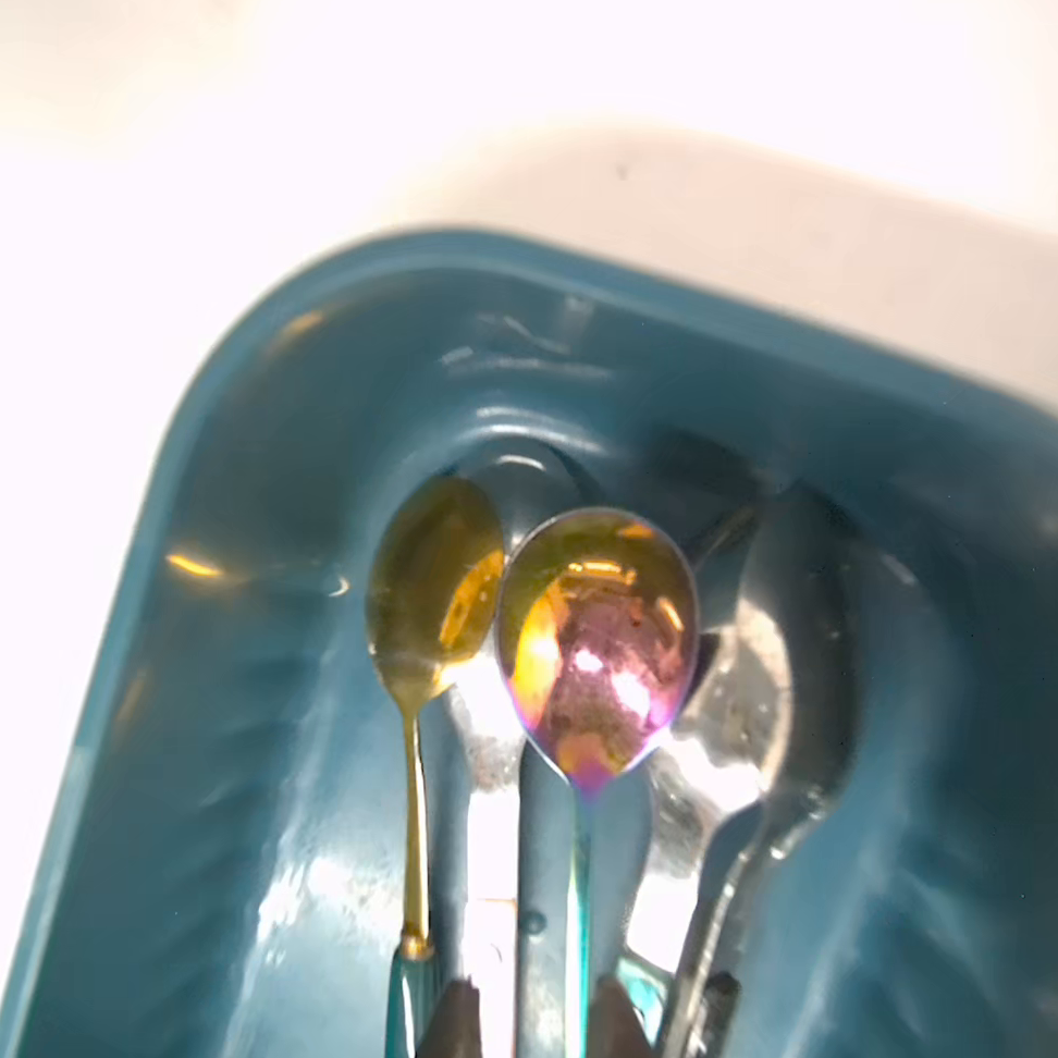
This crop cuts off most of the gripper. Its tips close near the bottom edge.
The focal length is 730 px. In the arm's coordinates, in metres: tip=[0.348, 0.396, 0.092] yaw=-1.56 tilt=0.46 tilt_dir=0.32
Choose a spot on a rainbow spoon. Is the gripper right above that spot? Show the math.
Rainbow spoon: pixel (597, 634)
Spot straight below the gripper: (559, 834)
Error right in the image ≈ 0.008 m
Error up in the image ≈ 0.044 m
Image right, in the arm's axes = (cos(yaw), sin(yaw)) = (cos(-1.56), sin(-1.56)) = (0.011, -1.000)
Image up, in the arm's axes = (-sin(yaw), cos(yaw)) = (1.000, 0.011)
Move = error right * image right + error up * image up = 0.008 * (0.011, -1.000) + 0.044 * (1.000, 0.011) = (0.044, -0.008) m
Target = tip + move = (0.348, 0.396) + (0.044, -0.008) = (0.392, 0.388) m
Length of the move = sqrt(0.044^2 + (-0.008)^2) = 0.045 m
Lined up (within 0.02 m)? 0.045 >= 0.02, so no
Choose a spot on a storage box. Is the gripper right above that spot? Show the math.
Storage box: pixel (200, 745)
Spot straight below the gripper: (559, 834)
Error right in the image ≈ -0.074 m
Error up in the image ≈ 0.021 m
Image right, in the arm's axes = (cos(yaw), sin(yaw)) = (cos(-1.56), sin(-1.56)) = (0.011, -1.000)
Image up, in the arm's axes = (-sin(yaw), cos(yaw)) = (1.000, 0.011)
Move = error right * image right + error up * image up = -0.074 * (0.011, -1.000) + 0.021 * (1.000, 0.011) = (0.020, 0.074) m
Target = tip + move = (0.348, 0.396) + (0.020, 0.074) = (0.368, 0.470) m
Length of the move = sqrt(0.020^2 + 0.074^2) = 0.077 m
Lined up (within 0.02 m)? 0.077 >= 0.02, so no
